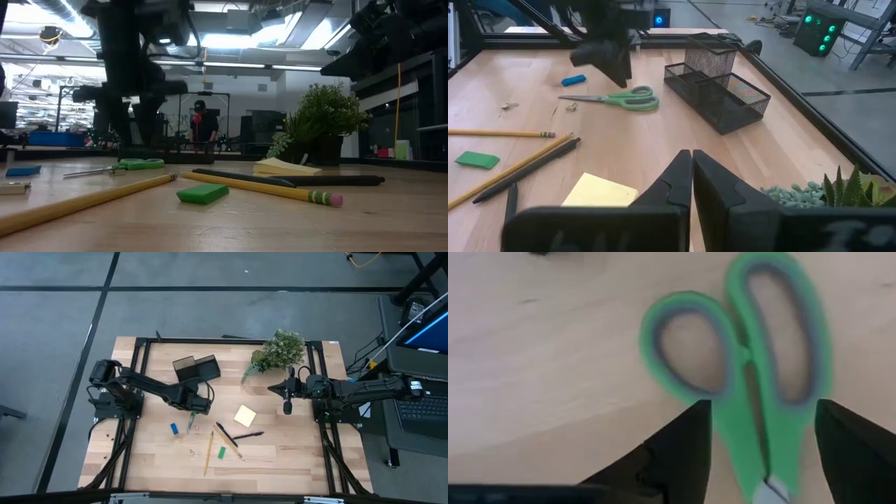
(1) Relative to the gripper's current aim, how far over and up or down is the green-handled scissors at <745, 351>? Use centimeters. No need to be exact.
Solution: Left 0 cm, up 1 cm.
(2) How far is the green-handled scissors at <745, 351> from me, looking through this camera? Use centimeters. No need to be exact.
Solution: ~14 cm.
